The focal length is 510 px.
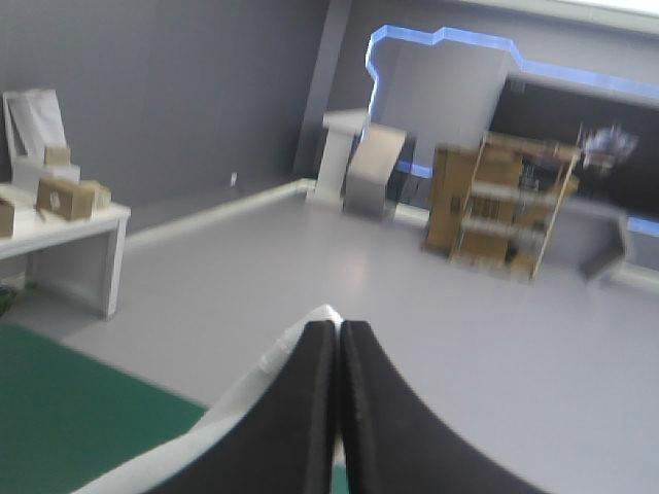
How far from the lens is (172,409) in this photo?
3.026 feet

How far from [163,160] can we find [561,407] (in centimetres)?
320.9

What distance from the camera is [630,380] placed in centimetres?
311.6

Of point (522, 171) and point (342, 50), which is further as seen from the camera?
point (342, 50)

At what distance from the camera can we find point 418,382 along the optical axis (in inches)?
100.29

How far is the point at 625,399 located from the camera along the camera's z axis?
2.853 metres

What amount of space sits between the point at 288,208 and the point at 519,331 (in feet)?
8.849

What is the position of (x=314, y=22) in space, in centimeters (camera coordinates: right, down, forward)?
(-16.4, -237.8, 604.3)

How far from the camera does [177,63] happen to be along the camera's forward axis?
3815 mm

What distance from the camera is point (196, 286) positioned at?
10.237ft

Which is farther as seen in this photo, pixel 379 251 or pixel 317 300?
pixel 379 251

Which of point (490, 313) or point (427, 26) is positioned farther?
point (427, 26)

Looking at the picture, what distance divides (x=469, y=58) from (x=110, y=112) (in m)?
4.055

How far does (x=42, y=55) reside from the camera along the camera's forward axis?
2722mm

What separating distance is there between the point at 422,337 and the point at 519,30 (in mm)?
4028

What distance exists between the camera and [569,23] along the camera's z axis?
5.379 meters

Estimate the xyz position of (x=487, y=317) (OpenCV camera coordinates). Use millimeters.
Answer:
(1123, 667, 3603)
